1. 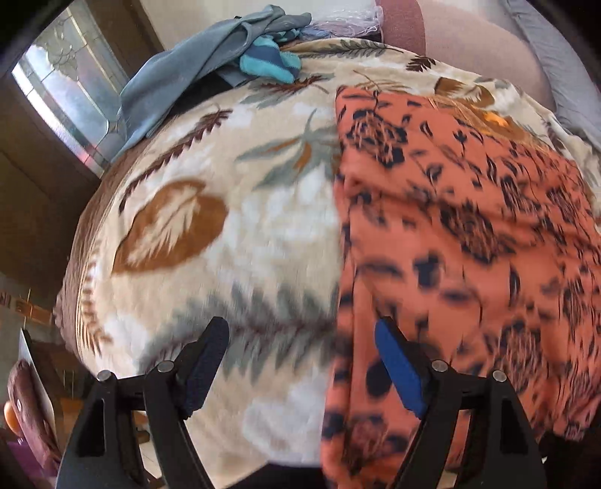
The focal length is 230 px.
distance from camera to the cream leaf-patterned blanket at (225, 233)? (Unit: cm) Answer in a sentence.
The z-distance from the camera to the cream leaf-patterned blanket at (225, 233) is 21.8cm.
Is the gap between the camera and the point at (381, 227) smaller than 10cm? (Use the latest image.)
no
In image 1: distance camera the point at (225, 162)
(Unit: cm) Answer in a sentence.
Relative to the camera, the point at (225, 162) sits at a depth of 27.0cm.
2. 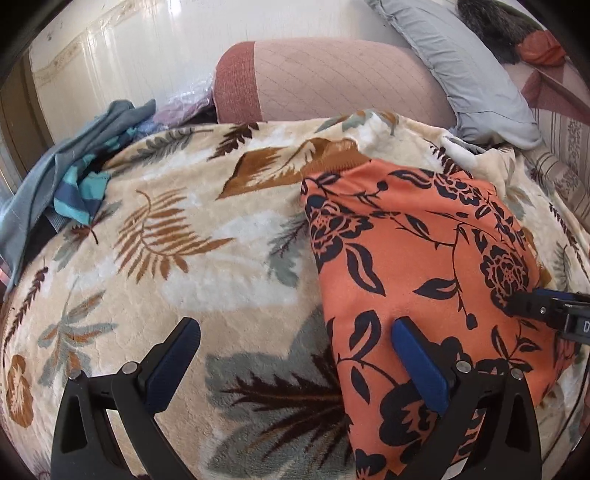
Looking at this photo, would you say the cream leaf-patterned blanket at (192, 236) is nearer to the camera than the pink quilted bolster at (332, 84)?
yes
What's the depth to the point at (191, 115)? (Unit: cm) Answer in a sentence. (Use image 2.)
The point at (191, 115) is at a depth of 40.3cm.
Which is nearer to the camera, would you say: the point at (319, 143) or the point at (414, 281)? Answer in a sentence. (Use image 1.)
Of the point at (319, 143) and the point at (414, 281), the shallower in depth is the point at (414, 281).
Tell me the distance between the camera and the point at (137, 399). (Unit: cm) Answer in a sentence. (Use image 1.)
Along the camera's viewing axis, the point at (137, 399) is 5.4cm out.
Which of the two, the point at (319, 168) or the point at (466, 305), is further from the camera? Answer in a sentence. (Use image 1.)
Of the point at (319, 168) and the point at (466, 305), the camera is farther from the point at (319, 168).
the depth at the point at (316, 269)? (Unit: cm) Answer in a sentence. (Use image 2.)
The depth at the point at (316, 269) is 18.5cm.
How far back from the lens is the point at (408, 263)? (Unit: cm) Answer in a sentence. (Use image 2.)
The camera sees the point at (408, 263) at a depth of 12.0cm.
